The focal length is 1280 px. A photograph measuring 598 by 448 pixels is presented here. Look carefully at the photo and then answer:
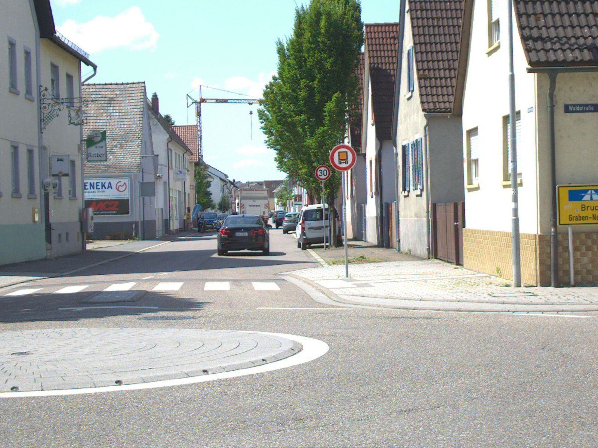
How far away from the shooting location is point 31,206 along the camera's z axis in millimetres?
42217

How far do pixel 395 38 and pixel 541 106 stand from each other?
2959cm

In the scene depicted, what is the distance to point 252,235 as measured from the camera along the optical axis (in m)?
45.0

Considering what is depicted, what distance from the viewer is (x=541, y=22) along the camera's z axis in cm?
2230

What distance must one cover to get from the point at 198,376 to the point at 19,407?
1.83m

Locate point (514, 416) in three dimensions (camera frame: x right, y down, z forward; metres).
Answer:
(1.50, 1.34, 8.92)

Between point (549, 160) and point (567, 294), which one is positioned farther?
point (549, 160)

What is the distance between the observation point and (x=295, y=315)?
1807 centimetres

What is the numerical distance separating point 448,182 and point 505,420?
27112 millimetres

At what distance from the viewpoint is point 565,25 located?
2210 centimetres

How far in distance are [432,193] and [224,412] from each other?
1130 inches

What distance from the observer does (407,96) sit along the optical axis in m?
42.6

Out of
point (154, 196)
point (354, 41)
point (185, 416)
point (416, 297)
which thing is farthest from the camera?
point (154, 196)

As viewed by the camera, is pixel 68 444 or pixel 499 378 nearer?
pixel 68 444

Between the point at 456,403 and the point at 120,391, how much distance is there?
272 cm

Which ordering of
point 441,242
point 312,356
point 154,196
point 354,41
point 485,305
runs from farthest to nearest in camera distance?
point 154,196 > point 354,41 > point 441,242 > point 485,305 > point 312,356

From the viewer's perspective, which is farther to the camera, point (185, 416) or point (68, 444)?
point (185, 416)

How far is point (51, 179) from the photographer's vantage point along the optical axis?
148 ft

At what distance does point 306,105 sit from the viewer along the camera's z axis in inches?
1970

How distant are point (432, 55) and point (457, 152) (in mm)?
3174

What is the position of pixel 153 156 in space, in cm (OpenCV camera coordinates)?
(-840, -387, 7412)

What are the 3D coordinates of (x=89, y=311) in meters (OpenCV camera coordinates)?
(-3.16, 1.30, 19.35)

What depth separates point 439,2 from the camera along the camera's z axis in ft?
125
